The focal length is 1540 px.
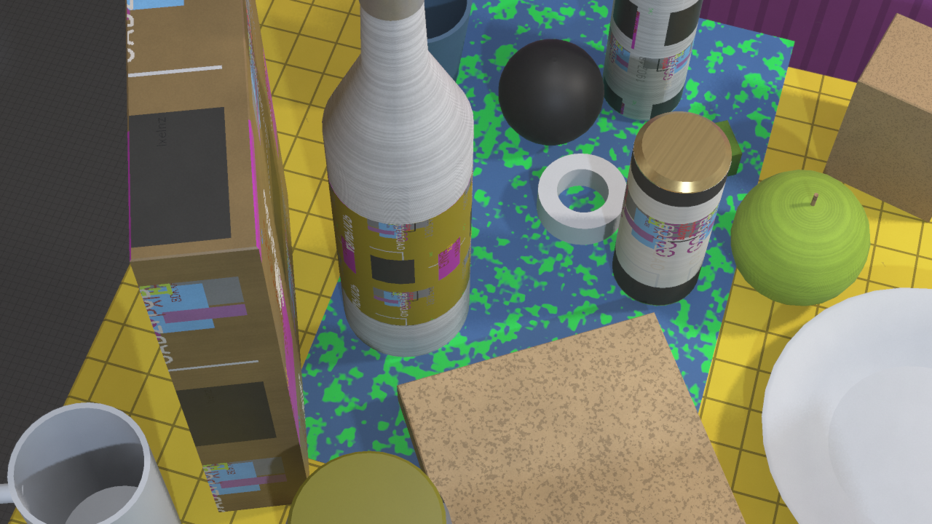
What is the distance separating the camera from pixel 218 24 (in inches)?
26.82

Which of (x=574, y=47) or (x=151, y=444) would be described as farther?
(x=574, y=47)

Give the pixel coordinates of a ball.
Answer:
[550,92]

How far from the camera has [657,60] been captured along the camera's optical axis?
37.02 inches

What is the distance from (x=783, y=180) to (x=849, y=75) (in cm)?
64.3

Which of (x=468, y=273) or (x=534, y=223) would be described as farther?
(x=534, y=223)

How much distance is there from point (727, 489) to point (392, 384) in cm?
20.2

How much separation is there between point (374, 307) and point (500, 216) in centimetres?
13.2

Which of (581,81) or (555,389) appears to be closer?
(555,389)

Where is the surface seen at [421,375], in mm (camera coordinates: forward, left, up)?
(907, 26, -67)

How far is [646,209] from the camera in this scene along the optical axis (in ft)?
2.771

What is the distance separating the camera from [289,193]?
97.0cm

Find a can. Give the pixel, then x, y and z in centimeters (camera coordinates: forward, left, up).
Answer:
(670, 206), at (83.1, -11.0, 3.0)

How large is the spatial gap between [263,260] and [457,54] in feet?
1.141

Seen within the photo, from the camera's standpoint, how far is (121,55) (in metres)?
2.039

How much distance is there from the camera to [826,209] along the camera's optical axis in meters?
0.879

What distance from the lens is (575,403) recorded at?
87.6cm

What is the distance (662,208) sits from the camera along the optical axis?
836 mm

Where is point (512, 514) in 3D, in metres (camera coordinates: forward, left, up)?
(0.842, -0.026, -0.138)
